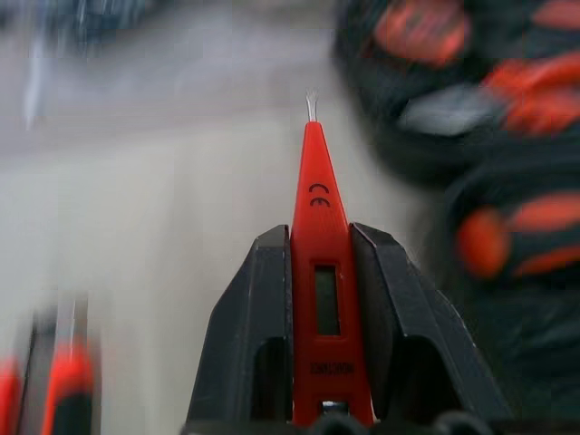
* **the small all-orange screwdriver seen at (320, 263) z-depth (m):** 0.09
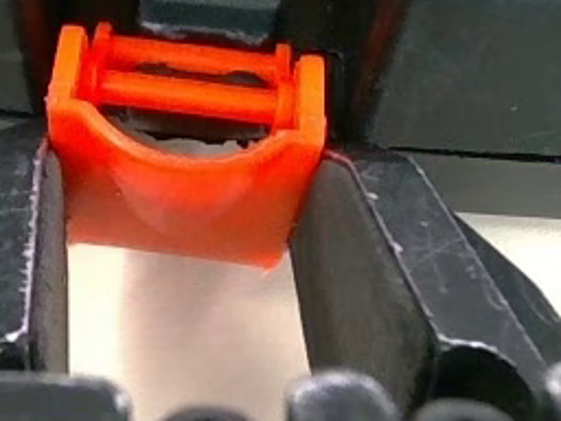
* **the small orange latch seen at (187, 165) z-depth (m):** 0.09
